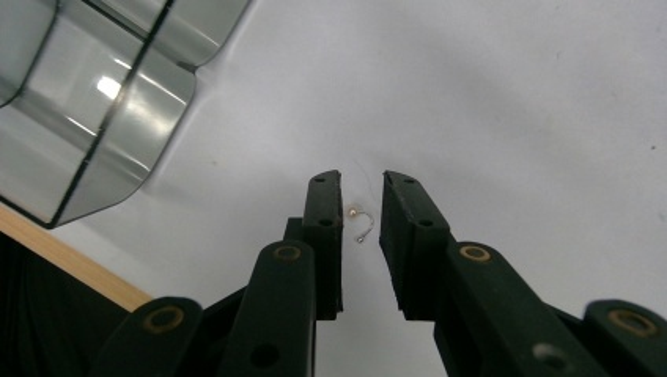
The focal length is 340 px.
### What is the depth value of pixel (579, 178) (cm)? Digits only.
13.8

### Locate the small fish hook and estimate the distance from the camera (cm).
(362, 231), 14.5 cm

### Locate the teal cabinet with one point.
Can't see any teal cabinet.

